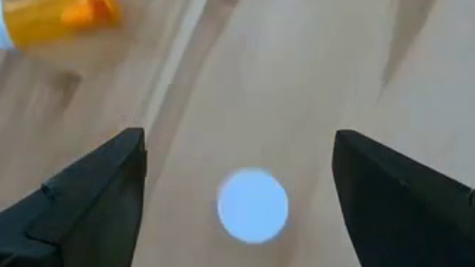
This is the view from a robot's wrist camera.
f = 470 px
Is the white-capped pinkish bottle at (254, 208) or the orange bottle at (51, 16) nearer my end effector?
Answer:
white-capped pinkish bottle
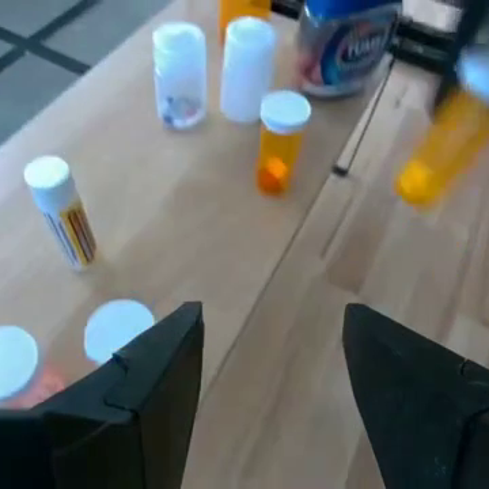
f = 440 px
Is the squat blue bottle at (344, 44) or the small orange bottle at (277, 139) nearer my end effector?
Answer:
small orange bottle
